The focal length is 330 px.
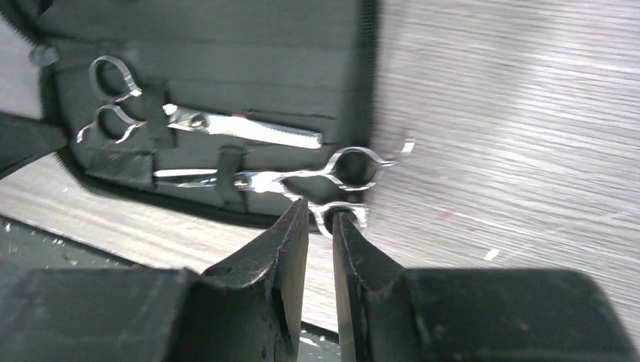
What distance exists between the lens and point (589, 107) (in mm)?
148

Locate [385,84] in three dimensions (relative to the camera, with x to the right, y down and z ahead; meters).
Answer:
(0.032, -0.050, 0.167)

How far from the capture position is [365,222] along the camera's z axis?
0.197 m

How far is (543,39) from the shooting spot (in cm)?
14.3

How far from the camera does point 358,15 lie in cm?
15.8

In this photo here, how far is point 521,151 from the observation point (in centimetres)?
16.1

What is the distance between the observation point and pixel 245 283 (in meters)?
0.069

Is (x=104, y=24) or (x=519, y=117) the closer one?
(x=519, y=117)

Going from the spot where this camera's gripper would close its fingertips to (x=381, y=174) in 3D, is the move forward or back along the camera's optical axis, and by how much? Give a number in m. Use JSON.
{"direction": "forward", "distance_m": 0.035}

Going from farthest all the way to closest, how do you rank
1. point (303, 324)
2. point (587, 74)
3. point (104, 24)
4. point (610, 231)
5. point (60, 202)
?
point (60, 202) → point (303, 324) → point (104, 24) → point (610, 231) → point (587, 74)

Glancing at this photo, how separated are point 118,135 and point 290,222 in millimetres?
154

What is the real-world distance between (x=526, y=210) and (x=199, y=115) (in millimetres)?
190

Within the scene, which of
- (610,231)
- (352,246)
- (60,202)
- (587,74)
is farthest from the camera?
(60,202)

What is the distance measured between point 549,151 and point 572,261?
0.064 metres

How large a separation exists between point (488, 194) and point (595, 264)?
0.221ft

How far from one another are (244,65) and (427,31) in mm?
96

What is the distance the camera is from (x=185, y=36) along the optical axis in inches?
7.13

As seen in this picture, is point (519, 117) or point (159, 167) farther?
point (159, 167)

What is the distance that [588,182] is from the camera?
158 mm

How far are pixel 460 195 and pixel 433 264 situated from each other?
47 mm

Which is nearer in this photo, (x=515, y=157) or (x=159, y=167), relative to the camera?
(x=515, y=157)

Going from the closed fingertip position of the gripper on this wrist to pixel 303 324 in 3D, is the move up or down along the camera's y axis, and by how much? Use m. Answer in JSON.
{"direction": "down", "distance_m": 0.089}

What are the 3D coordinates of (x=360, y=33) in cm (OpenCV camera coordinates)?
(1.9, -7.4, 16.1)

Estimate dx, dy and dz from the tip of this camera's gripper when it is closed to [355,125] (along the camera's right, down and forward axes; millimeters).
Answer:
(21, -48, 28)

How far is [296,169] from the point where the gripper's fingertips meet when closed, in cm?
5.0

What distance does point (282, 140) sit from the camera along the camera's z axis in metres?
0.186

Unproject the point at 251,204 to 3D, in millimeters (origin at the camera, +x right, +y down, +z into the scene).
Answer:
(-45, 14, 209)
